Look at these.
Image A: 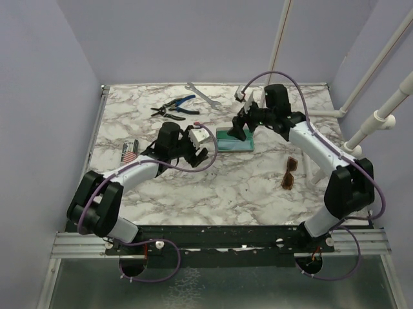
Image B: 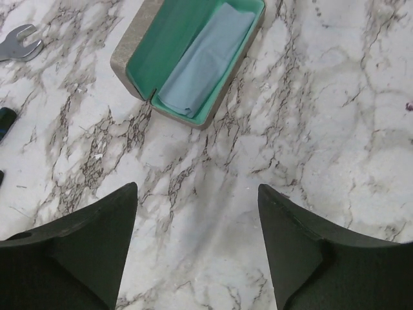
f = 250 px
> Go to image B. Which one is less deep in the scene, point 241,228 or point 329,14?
Point 241,228.
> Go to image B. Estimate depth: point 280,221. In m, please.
About 0.098 m.
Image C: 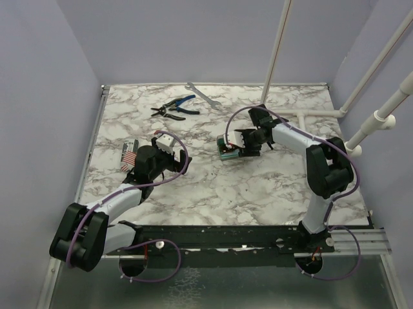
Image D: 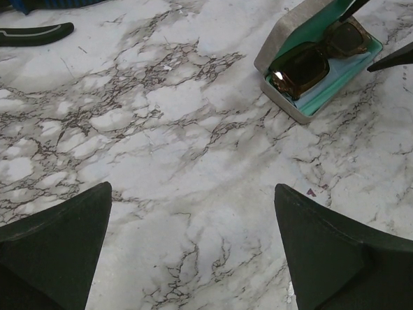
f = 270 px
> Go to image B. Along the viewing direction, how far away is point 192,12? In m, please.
About 0.266 m.
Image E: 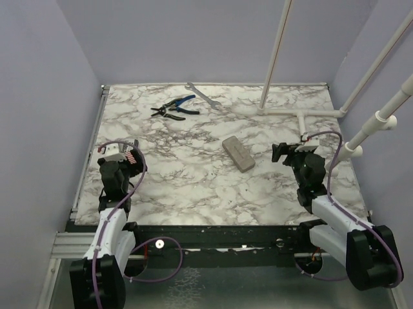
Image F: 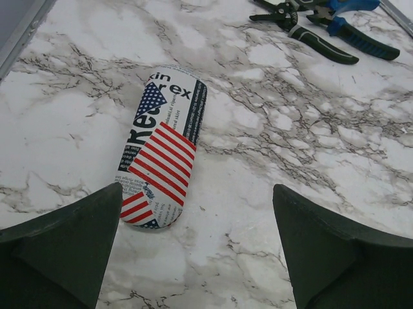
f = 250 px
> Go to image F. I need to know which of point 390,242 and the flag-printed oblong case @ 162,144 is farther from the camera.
The flag-printed oblong case @ 162,144.
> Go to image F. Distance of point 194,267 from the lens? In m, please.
About 0.219 m.
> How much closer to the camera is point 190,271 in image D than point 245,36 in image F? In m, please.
0.112 m.
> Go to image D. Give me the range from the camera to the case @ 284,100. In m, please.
About 0.288 m.
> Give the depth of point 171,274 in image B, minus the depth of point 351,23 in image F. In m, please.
-0.155 m.
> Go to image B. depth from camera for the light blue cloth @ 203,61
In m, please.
About 0.270 m.
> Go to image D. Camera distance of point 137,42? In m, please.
About 0.304 m.
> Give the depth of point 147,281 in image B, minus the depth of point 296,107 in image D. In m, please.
-0.050 m.
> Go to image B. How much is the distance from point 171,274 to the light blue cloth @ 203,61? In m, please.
About 0.217 m.
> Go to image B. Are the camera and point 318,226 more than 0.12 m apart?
No.
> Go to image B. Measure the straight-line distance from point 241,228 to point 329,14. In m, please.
About 0.253 m.
